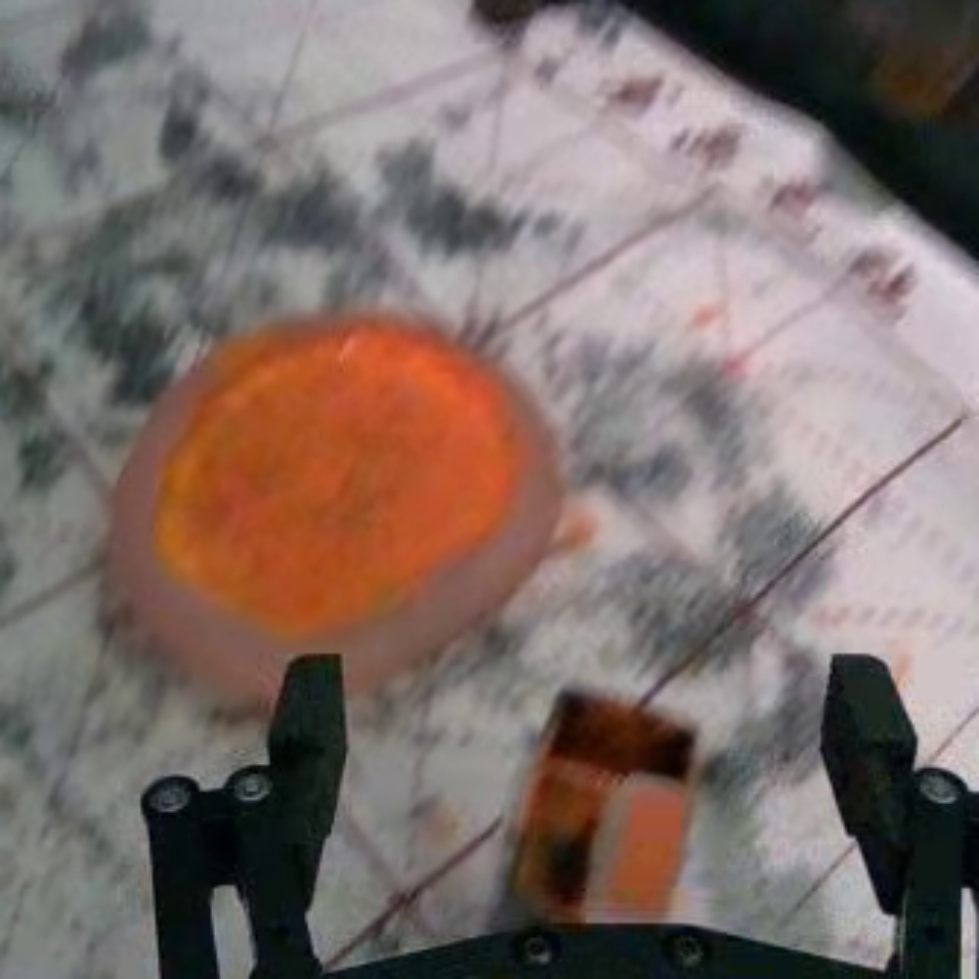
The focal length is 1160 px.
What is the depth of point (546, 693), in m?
0.26
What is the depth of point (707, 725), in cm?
25.3
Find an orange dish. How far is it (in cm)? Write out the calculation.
Location: (341, 488)
Edges: (175, 656), (476, 356)
Size in the image = sqrt((476 - 175)^2 + (656 - 356)^2) = 425 px
Real size ≈ 9.9 cm
Depth = focal length * real size / size in the image = 1160 * 9.9 / 425 = 27.0 cm
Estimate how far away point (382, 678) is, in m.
0.24
